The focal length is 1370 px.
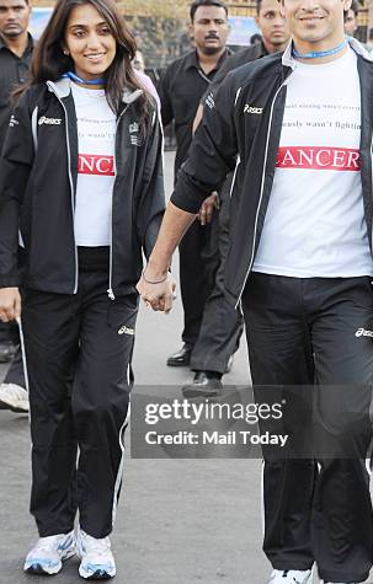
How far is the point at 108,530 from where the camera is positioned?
477 cm

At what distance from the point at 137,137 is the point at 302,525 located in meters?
1.43

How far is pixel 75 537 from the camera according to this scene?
4911 mm

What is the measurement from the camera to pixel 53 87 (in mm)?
4667

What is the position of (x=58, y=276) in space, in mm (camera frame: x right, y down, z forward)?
(-433, -54, 4657)

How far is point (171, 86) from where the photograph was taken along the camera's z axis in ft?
27.3

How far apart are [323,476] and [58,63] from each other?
168 cm

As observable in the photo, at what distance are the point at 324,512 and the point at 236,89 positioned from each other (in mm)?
1334

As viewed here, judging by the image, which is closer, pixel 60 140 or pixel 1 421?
pixel 60 140

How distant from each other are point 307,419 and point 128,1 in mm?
29859

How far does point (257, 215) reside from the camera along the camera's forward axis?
4.15 meters

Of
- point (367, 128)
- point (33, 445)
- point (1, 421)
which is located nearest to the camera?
point (367, 128)

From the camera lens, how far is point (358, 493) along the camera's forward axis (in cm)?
420

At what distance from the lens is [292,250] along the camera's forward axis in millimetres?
4181

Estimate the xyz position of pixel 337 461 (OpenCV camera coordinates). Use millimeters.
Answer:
(460, 516, 4170)

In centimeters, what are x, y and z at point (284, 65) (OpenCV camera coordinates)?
(30, -69, 416)

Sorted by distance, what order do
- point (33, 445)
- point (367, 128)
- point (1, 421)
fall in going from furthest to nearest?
1. point (1, 421)
2. point (33, 445)
3. point (367, 128)

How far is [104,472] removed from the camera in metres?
4.73

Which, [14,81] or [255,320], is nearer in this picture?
[255,320]

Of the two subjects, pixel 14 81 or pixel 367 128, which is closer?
pixel 367 128

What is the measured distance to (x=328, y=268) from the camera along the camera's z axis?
4160mm

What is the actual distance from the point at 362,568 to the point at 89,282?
4.35 ft

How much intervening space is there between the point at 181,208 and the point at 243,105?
395 millimetres
